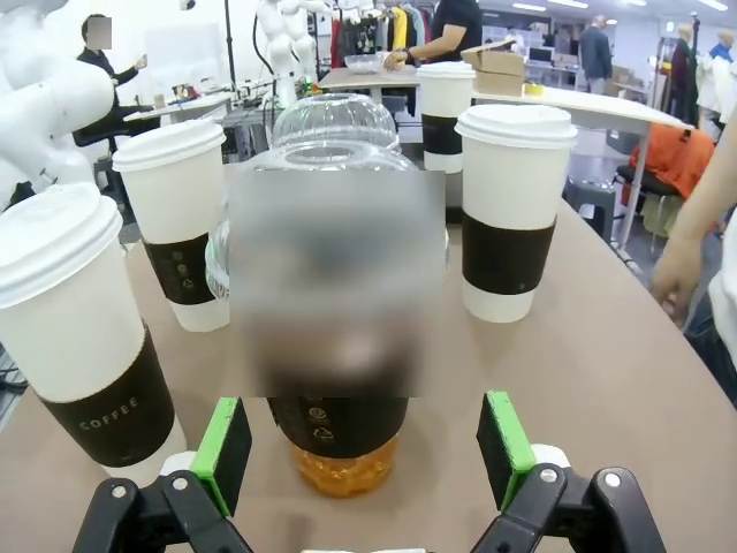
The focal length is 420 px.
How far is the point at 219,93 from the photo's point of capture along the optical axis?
7.186 feet

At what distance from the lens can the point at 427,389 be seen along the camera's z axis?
0.274m

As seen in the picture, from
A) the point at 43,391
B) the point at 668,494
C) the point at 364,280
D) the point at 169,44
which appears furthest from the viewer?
the point at 169,44

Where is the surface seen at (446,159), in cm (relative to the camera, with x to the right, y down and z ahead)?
(11.9, -19.9, 61.7)

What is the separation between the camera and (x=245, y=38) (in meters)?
2.085

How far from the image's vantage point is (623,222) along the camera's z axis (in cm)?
228.5

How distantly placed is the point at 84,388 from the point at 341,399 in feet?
0.392

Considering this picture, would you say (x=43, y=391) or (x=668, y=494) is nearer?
(x=43, y=391)

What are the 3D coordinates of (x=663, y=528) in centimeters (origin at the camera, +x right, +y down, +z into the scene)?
(17.1, 13.9, 16.8)

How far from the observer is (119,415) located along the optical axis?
0.173 m

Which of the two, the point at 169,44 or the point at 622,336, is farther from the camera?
the point at 169,44

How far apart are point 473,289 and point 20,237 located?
30.8 centimetres

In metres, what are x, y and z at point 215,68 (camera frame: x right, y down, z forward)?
(-0.905, -1.296, 2.112)

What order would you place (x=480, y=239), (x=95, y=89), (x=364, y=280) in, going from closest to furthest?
(x=364, y=280)
(x=480, y=239)
(x=95, y=89)

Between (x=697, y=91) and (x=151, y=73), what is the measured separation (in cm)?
441.2

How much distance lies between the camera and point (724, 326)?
0.302 metres

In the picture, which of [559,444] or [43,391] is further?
[559,444]

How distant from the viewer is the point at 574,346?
0.306 meters

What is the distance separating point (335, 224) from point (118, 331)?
0.119 metres

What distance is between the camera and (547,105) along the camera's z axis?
1.471 meters

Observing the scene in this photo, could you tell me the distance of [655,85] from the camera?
3720 mm

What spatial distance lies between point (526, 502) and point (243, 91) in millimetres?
2687

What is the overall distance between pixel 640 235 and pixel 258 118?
2531mm
